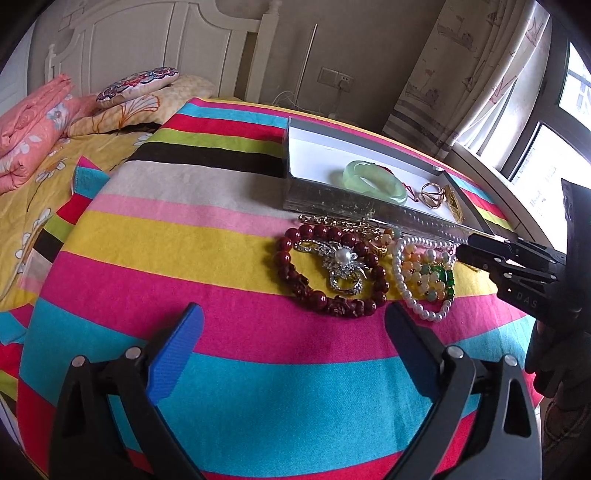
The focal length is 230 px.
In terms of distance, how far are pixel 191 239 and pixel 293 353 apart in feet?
0.334

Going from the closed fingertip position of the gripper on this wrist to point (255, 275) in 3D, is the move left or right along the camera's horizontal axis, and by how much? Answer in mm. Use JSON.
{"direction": "left", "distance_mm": 25}

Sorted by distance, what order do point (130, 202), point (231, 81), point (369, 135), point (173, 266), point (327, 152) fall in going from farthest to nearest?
1. point (231, 81)
2. point (369, 135)
3. point (327, 152)
4. point (130, 202)
5. point (173, 266)

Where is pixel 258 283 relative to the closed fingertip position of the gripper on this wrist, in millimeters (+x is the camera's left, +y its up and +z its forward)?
(22, 9, 10)

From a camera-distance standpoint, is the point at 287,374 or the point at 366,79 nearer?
the point at 287,374

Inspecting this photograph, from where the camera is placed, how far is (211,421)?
0.260 feet

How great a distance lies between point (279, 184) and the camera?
21.7 cm

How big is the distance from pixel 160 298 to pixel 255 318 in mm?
59

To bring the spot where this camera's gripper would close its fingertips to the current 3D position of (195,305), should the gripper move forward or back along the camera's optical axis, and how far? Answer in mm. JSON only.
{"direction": "back", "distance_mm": 28}

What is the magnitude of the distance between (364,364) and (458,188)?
0.339 m

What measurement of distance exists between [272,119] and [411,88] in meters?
0.787

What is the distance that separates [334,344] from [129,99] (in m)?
0.947

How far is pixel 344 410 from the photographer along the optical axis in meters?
0.097

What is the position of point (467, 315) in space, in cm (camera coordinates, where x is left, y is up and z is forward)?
(-16.2, -6.9, 16.1)

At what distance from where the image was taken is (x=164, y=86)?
0.640 meters

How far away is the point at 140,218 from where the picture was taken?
5.82 inches

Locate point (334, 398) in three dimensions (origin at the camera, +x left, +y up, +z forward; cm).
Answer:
(-2.2, -8.4, 10.1)

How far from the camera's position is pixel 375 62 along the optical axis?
825 mm

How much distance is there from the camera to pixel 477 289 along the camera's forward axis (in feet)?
0.623

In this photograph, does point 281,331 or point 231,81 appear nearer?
point 281,331

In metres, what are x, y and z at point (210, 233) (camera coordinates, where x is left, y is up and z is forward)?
(0.061, 0.006, 0.156)

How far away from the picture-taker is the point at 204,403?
85 mm

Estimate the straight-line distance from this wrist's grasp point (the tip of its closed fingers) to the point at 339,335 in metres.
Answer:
0.034

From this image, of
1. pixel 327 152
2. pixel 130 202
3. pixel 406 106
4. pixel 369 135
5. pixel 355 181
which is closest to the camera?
pixel 130 202

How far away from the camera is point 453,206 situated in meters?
0.251

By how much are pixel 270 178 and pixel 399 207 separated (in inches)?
5.01

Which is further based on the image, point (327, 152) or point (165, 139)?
point (327, 152)
